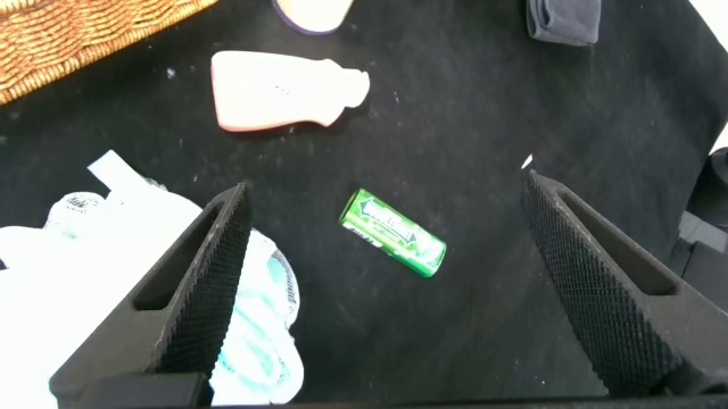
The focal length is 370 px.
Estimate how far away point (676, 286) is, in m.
0.077
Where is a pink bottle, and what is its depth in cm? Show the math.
Location: (276, 90)
Endpoints: (214, 91), (367, 91)
Size in the image = 367 - 214 = 153 px
Real size ≈ 11.3 cm
Depth = focal length * real size / size in the image = 370 * 11.3 / 153 = 27.3 cm
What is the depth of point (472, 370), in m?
0.278
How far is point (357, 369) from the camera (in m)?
0.247
